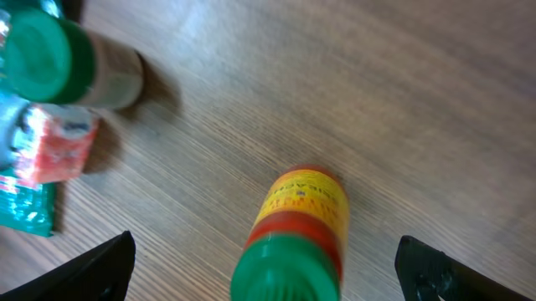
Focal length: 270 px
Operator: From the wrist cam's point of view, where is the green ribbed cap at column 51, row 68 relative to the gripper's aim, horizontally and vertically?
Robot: 0.156 m left / 0.044 m up.
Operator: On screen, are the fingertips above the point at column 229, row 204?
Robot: No.
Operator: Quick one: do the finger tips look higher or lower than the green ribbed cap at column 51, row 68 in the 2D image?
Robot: Lower.
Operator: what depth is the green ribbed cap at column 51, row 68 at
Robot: ~0.195 m.
